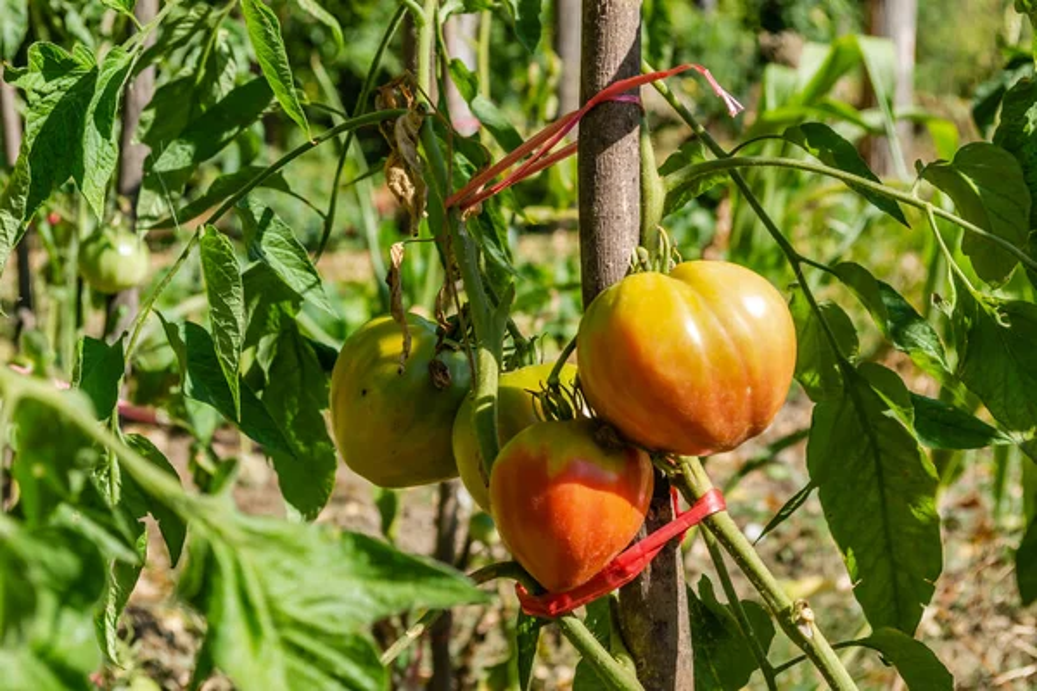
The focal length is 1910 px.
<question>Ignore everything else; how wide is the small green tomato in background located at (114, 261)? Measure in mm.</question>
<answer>51 millimetres</answer>
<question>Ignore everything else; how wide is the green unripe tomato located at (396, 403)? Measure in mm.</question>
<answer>79 millimetres</answer>
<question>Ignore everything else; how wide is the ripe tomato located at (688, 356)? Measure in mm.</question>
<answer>88 millimetres</answer>
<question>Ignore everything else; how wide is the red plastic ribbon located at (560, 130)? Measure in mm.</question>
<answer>17 millimetres</answer>
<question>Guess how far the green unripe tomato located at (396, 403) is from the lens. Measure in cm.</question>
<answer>87.4 centimetres</answer>
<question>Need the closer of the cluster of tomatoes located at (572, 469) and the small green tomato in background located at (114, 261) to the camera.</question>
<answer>the cluster of tomatoes</answer>
